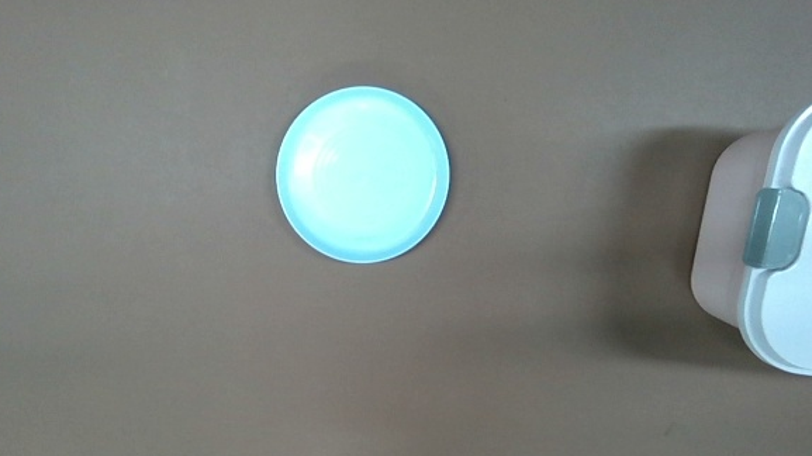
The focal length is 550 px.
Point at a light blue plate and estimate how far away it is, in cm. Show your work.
Pixel: (363, 162)
Opposite edges: (362, 87), (362, 262)
Span in pixels = 262 - 87 = 175 px
Actual span ≈ 18.5 cm
Distance from the camera = focal length × actual span / span in pixels = 550 × 18.5 / 175 = 58.1 cm
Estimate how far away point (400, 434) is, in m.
0.649
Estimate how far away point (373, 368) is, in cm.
63.7
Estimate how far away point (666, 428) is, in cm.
63.3
